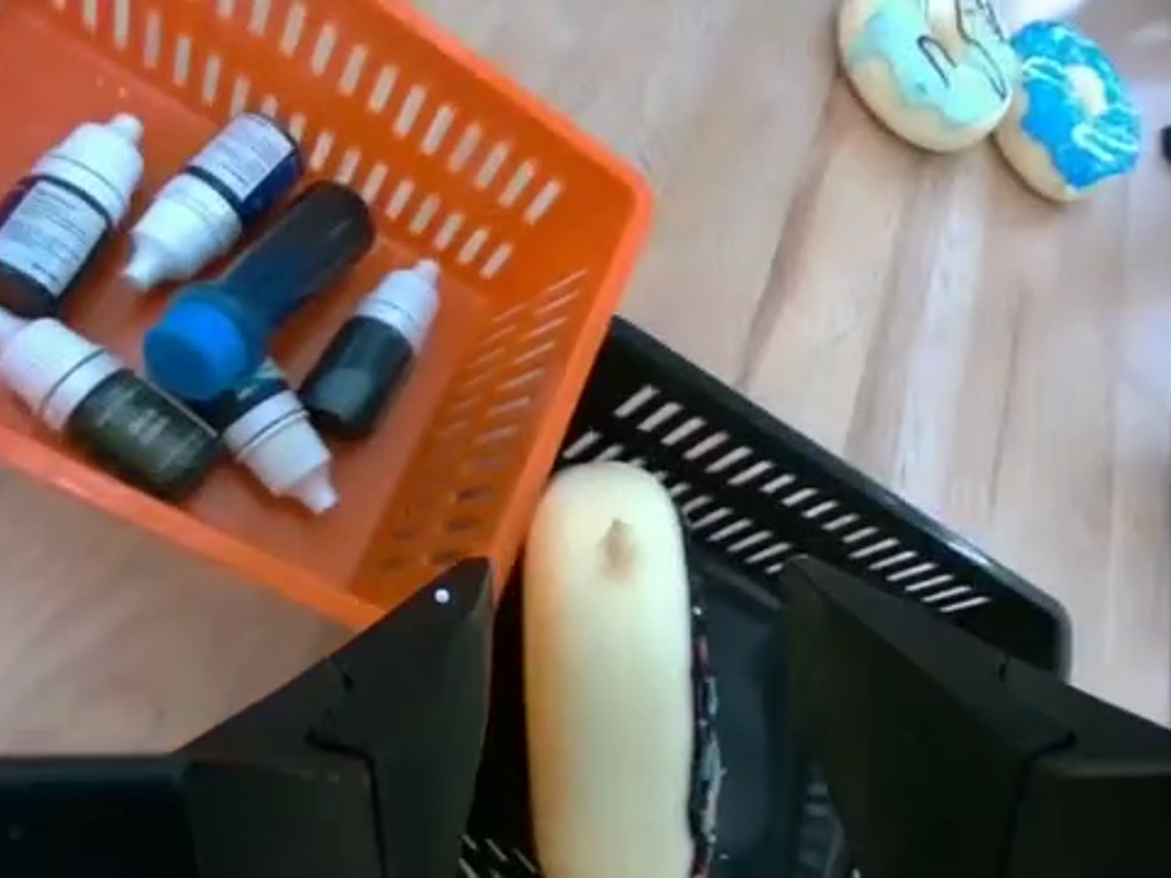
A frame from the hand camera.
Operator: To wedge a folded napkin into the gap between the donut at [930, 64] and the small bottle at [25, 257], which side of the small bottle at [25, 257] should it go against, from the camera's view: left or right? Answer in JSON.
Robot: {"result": "right"}
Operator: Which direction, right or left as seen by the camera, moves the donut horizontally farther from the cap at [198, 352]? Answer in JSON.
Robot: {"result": "right"}
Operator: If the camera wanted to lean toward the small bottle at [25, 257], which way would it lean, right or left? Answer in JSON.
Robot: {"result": "left"}
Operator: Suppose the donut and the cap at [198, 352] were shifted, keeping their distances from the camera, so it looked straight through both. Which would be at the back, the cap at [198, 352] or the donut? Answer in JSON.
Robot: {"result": "the donut"}
